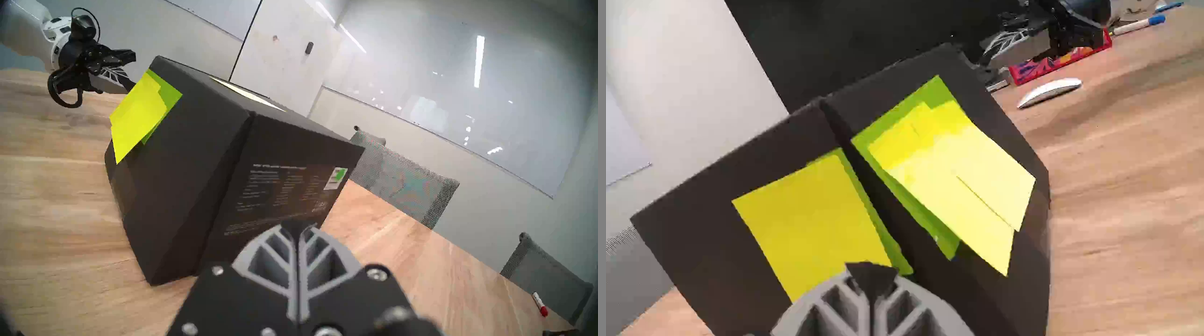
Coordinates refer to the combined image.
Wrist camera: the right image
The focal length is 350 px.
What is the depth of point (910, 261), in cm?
15.4
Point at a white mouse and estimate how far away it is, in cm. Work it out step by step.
Location: (1050, 93)
Opposite edges: (1018, 102), (1080, 80)
Span in the image = √((1080 − 1018)² + (102 − 80)²) = 66 px
Real span ≈ 10.5 cm
Depth = focal length × real span ÷ span in the image = 350 × 10.5 ÷ 66 = 55.7 cm
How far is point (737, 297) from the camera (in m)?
0.224
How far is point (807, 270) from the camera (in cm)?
17.9
